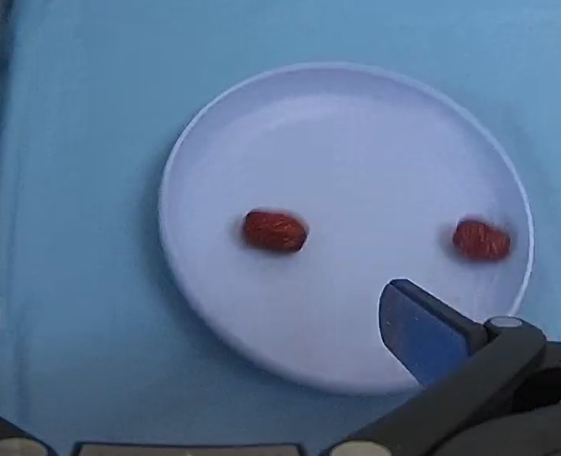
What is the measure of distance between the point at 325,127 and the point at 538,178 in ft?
0.47

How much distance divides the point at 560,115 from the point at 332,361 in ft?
0.82

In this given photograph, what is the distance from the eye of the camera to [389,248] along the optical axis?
12.23 inches

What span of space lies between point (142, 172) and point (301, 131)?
95 mm

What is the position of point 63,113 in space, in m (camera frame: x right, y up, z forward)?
(-0.132, 0.068, 0.335)

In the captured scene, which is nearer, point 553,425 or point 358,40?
point 553,425

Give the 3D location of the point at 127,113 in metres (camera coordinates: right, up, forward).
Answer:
(-0.093, 0.070, 0.344)

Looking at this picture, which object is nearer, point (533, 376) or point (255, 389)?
point (533, 376)

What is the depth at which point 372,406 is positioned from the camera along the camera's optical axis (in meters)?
0.27

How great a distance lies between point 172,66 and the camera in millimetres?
372

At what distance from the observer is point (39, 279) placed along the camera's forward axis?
275mm

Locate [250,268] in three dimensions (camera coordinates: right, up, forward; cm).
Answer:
(-1.5, -2.0, 29.3)

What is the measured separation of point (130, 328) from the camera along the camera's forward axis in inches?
10.67

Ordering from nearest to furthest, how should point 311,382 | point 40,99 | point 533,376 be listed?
point 533,376
point 311,382
point 40,99

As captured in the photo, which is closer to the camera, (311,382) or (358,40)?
(311,382)

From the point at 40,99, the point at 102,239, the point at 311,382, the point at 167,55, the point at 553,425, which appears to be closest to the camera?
the point at 553,425

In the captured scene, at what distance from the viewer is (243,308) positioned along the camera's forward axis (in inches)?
11.00

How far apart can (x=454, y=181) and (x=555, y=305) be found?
94mm

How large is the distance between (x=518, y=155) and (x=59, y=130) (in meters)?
0.29

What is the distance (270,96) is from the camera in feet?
1.12

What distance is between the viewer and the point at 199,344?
272 millimetres

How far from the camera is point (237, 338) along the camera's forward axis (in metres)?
0.26

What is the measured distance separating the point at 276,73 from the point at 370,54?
0.306 feet
